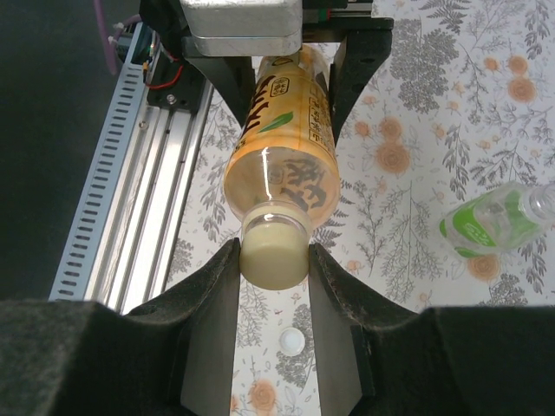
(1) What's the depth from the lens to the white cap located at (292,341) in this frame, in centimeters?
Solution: 39.2 cm.
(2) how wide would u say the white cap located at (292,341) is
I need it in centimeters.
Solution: 2.9 cm.
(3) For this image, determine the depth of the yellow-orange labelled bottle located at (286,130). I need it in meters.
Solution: 0.164 m.
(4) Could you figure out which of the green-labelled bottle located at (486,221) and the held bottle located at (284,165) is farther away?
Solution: The green-labelled bottle.
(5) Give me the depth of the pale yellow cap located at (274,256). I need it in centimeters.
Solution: 14.0 cm.
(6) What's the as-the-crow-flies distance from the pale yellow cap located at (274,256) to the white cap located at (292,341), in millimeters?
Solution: 286 mm.
